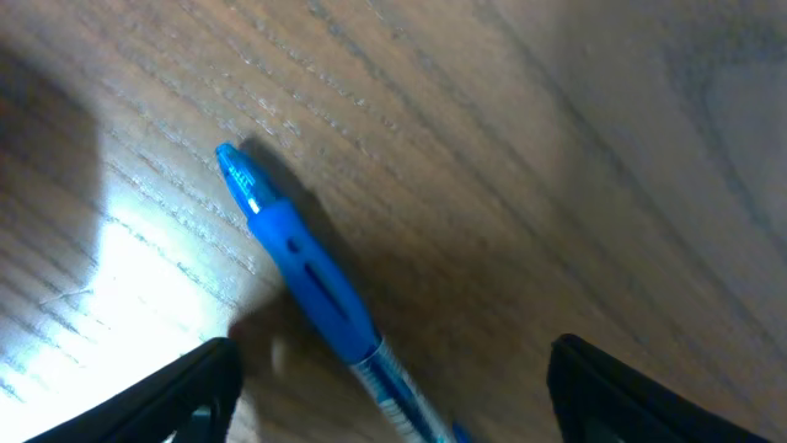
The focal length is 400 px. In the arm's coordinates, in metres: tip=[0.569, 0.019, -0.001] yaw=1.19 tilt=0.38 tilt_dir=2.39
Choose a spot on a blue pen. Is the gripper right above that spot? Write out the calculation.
Blue pen: at (321, 288)
Going straight down, the gripper lands at: (388, 366)
Error right in the image ≈ -0.015 m
Error up in the image ≈ 0.020 m
Image right, in the arm's axes = (cos(yaw), sin(yaw)) = (cos(1.19), sin(1.19)) = (0.372, 0.928)
Image up, in the arm's axes = (-sin(yaw), cos(yaw)) = (-0.928, 0.372)
Move = error right × image right + error up × image up = -0.015 × (0.372, 0.928) + 0.020 × (-0.928, 0.372) = (-0.024, -0.006) m
Goal = tip + move = (0.569, 0.019) + (-0.024, -0.006) = (0.545, 0.013) m
Length of the move = √((-0.024)² + (-0.006)²) = 0.025 m
Lined up (within 0.02 m)? 0.025 ≥ 0.02, so no
